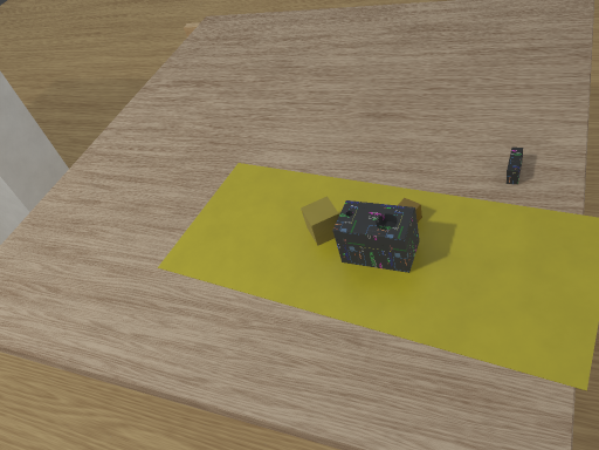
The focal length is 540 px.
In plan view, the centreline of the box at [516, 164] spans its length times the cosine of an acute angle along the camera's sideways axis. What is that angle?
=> ~68 deg.
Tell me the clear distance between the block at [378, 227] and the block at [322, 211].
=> ~16 millimeters.
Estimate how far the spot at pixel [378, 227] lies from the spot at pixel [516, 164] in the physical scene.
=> ~266 millimeters.
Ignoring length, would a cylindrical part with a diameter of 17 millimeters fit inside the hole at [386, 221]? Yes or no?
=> Yes.
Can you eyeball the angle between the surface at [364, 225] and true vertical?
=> ~90 deg.
